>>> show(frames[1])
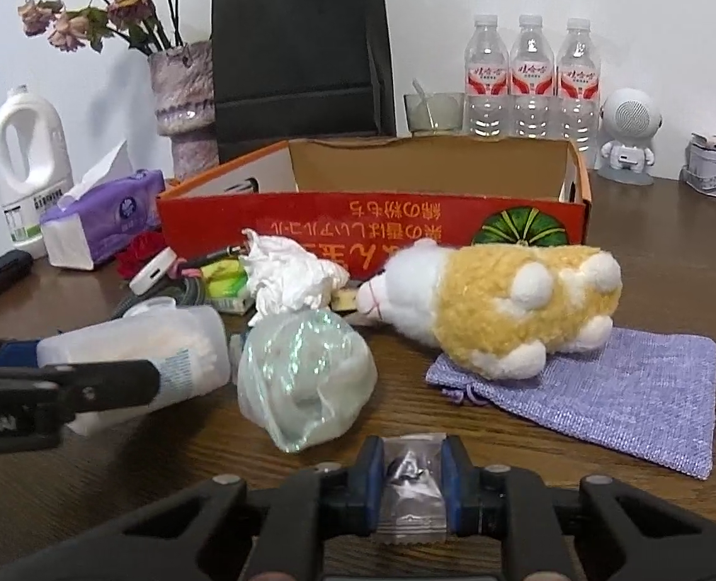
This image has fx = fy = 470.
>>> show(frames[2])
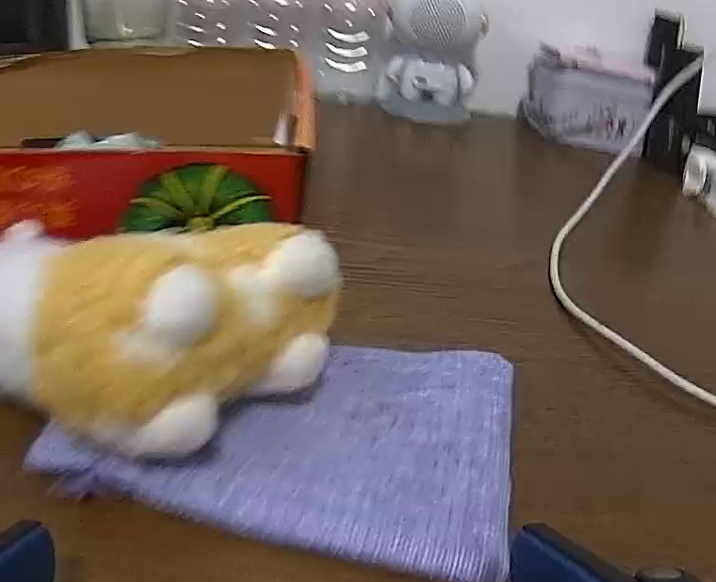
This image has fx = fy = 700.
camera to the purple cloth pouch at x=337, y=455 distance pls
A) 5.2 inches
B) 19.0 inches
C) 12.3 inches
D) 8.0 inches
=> D
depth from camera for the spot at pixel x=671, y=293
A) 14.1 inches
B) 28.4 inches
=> A
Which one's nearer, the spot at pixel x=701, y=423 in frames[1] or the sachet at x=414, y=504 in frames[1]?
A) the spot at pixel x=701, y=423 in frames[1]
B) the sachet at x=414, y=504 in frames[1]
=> B
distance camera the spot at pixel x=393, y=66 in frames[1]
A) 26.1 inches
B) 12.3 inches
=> A
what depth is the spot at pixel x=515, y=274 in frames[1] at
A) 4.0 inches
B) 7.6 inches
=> B
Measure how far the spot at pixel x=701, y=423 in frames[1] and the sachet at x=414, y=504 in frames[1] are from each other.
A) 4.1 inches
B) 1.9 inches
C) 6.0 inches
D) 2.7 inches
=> C
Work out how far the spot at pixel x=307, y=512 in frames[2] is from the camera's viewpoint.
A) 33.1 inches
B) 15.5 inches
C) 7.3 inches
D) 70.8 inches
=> C
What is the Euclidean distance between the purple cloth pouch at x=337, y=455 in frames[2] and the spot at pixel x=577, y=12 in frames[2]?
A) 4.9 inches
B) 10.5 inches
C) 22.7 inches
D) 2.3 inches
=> C
